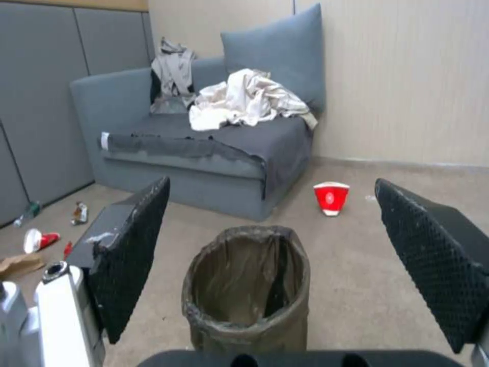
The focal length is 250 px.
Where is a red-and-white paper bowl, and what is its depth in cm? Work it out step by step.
Position in the image: (331, 198)
Endpoints: (316, 199), (347, 199)
Size in the image = 347 − 316 = 31 px
Physical size ≈ 13.2 cm
Distance from the camera = focal length × physical size / size in the image = 250 × 13.2 / 31 = 106.5 cm
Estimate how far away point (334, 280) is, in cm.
83.4
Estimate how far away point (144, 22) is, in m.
2.012
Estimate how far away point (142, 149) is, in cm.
140.7
